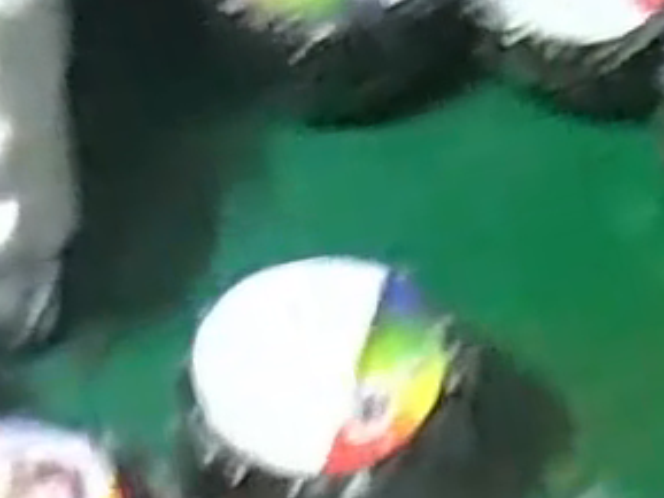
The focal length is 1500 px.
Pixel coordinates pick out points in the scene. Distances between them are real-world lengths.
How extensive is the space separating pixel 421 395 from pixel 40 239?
281 millimetres

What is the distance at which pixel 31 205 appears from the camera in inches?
38.89

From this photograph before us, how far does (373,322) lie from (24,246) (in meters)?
0.236

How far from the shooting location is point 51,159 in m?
0.988

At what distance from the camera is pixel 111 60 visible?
3.645 ft

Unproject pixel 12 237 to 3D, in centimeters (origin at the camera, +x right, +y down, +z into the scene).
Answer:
(-20.8, -0.7, 98.5)

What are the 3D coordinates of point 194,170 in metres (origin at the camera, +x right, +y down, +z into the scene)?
(-0.104, -0.059, 1.138)

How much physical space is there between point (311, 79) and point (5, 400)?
335mm

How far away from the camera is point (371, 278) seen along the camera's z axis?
0.959m

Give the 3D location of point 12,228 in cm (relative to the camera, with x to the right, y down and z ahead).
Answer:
(-20.8, -1.3, 98.4)

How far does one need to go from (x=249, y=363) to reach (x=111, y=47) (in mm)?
296

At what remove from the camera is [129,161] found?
3.687ft

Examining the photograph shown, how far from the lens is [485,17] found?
1.142 meters

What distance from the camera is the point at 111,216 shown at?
1116 mm

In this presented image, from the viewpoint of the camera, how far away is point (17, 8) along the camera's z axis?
95.0cm

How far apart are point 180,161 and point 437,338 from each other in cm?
29.8

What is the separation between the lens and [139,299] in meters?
1.138
